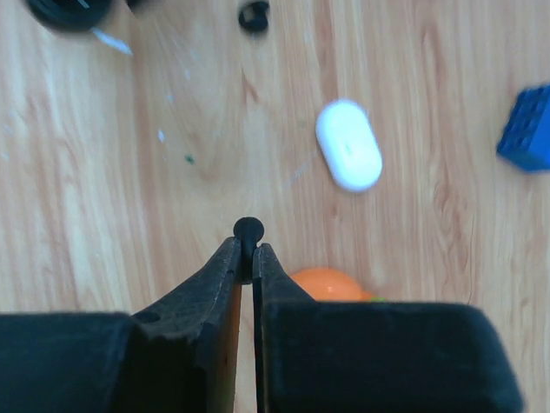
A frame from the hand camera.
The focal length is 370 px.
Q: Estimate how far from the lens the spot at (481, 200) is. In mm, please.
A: 331 millimeters or so.
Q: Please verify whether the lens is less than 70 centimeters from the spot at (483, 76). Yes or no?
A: yes
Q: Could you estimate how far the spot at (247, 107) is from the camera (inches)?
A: It's 10.6 inches away.
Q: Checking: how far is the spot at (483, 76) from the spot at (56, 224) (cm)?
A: Approximately 35.7 centimeters.
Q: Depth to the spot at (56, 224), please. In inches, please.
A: It's roughly 9.4 inches from the lens.
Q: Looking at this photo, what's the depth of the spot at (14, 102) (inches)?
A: About 9.0 inches.
